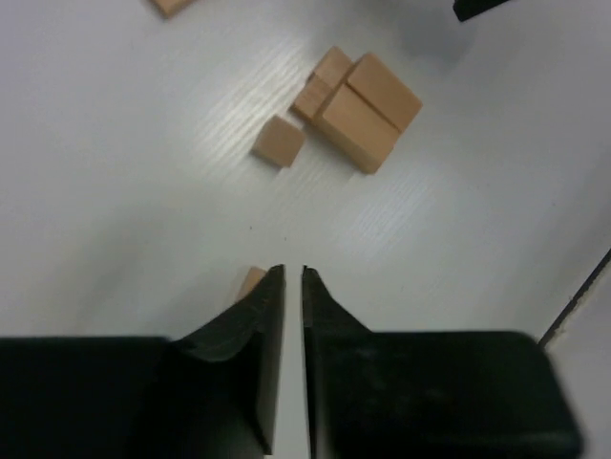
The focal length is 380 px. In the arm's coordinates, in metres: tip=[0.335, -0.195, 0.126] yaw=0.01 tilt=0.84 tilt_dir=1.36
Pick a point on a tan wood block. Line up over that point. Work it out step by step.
Tan wood block: pixel (334, 66)
Going straight down, the gripper lands at: (259, 247)
Error right in the picture ≈ 0.049 m
Error up in the picture ≈ 0.122 m
Picture right, in the arm's axes = (cos(yaw), sin(yaw)) = (cos(0.01), sin(0.01)) = (1.000, 0.010)
Picture up, in the arm's axes = (-sin(yaw), cos(yaw)) = (-0.010, 1.000)
Move = error right · picture right + error up · picture up = 0.049 · (1.000, 0.010) + 0.122 · (-0.010, 1.000) = (0.048, 0.122) m
New position = tip + move = (0.335, -0.195) + (0.048, 0.122) = (0.383, -0.073) m
Distance to move = √(0.048² + 0.122²) = 0.131 m
Lined up before moving (within 0.02 m)? 0.131 ≥ 0.02, so no
